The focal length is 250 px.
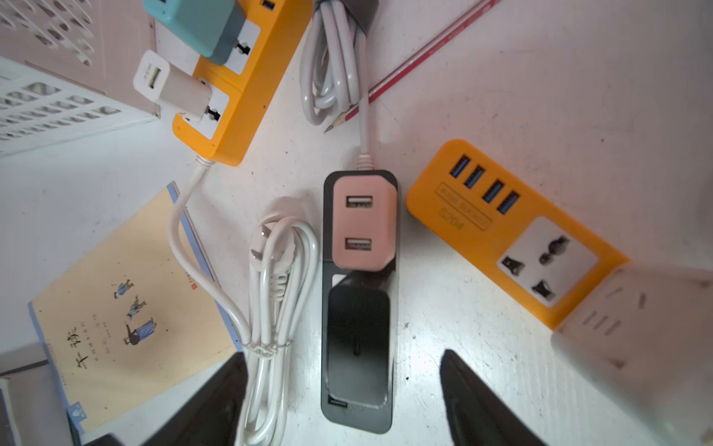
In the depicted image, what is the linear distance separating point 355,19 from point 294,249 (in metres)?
0.146

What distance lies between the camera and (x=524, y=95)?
160 millimetres

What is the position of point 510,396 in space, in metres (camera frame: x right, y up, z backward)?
(0.110, -0.108, -0.166)

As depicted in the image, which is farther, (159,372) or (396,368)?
(159,372)

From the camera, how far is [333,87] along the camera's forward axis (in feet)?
0.540

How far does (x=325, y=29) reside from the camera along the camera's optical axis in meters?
0.165

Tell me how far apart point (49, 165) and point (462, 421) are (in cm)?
45.2

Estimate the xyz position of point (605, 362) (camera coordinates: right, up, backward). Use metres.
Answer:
(0.097, -0.049, -0.093)

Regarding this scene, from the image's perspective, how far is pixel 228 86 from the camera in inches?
7.45

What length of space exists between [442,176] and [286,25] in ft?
0.512

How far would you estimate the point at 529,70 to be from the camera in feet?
0.523

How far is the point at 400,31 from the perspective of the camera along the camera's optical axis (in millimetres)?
180

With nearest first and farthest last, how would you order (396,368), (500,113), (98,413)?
(500,113), (396,368), (98,413)

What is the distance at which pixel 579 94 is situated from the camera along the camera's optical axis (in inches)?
6.01

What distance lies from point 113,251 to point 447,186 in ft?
1.085

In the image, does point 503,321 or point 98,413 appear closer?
point 503,321

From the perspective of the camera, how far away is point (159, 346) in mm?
248

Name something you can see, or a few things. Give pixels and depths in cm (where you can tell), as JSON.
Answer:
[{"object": "pencil", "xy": [424, 50], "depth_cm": 17.5}, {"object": "black socket strip", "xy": [358, 414], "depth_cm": 16.3}, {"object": "book", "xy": [127, 309], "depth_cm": 25.9}, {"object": "pink plug", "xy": [364, 228], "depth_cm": 11.9}, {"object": "orange strip", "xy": [247, 77], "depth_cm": 18.6}, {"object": "black plug", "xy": [357, 339]}]
